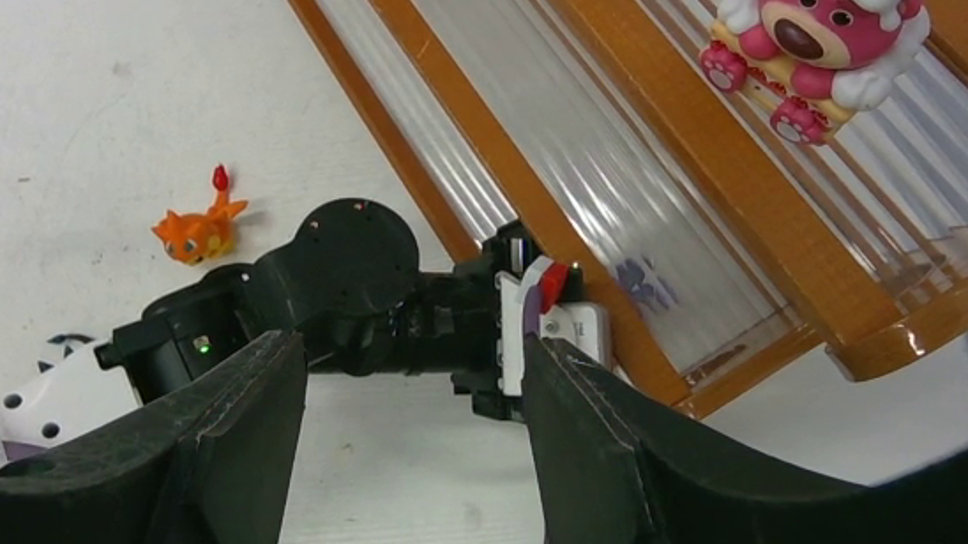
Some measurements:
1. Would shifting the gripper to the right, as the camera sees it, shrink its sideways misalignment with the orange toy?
No.
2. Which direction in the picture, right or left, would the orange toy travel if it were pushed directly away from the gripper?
Left.
